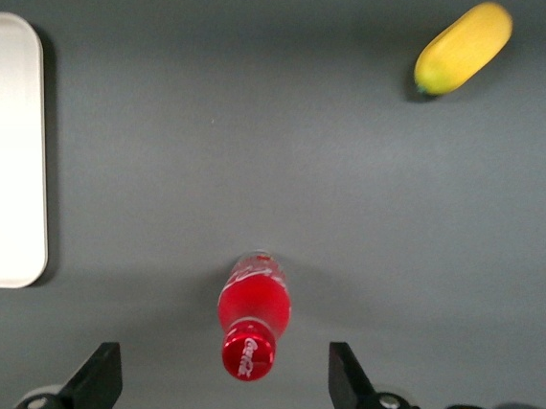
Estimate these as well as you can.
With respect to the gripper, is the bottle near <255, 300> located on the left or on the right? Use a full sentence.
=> In the photo, the bottle near <255, 300> is found to the right of the gripper.
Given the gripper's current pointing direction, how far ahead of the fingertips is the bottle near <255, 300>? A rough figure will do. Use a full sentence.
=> The along-axis distance from the fingertips to the bottle near <255, 300> works out to 7cm.
